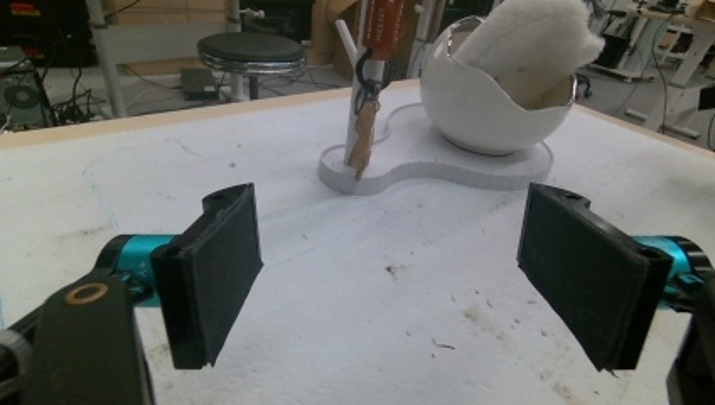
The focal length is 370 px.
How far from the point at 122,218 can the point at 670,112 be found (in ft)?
10.01

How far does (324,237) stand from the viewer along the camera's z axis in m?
0.23

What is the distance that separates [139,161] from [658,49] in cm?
492.2

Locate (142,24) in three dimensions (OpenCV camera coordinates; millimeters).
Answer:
(-896, -742, 1511)

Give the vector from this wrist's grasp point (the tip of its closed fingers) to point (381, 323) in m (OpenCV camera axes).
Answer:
(0.003, 0.054, 0.072)

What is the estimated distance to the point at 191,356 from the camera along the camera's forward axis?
0.07 metres

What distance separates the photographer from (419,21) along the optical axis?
2.25m

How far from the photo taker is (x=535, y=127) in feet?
0.98

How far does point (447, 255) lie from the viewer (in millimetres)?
236

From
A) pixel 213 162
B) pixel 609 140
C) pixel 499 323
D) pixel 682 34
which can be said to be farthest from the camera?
pixel 682 34

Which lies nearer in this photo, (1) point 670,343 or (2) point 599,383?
(2) point 599,383

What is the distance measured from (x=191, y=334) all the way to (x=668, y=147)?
0.60 metres

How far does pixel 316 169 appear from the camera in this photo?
303 mm

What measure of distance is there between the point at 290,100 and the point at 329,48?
2.53m

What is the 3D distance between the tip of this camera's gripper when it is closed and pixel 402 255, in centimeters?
12.0

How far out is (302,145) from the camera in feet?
1.10

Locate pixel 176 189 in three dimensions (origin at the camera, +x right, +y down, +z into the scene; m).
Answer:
(-0.127, -0.009, 0.255)

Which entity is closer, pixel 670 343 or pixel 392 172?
pixel 670 343

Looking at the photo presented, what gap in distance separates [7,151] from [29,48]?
2.41m

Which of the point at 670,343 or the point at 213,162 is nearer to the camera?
the point at 670,343

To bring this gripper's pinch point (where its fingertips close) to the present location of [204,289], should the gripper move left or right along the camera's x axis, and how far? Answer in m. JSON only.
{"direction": "left", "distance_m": 0.040}

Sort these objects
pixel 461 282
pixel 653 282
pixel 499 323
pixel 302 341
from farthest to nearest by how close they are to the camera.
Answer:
pixel 461 282, pixel 499 323, pixel 302 341, pixel 653 282

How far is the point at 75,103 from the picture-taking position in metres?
1.57

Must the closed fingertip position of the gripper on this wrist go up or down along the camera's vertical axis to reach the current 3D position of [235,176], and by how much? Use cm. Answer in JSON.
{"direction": "up", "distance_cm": 2.8}

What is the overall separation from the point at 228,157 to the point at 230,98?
1.82 meters

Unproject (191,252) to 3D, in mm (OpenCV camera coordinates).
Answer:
(-32, 9, 69)

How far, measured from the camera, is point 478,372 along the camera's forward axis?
0.559 feet
